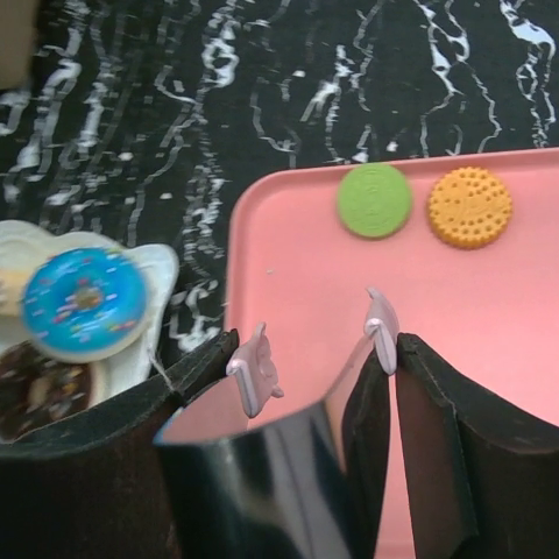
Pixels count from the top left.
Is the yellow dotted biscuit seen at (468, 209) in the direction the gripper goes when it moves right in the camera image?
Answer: Yes.
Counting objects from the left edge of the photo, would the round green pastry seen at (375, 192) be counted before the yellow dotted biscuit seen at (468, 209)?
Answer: Yes.
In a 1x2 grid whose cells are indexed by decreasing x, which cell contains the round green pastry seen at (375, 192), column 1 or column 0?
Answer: Column 0.
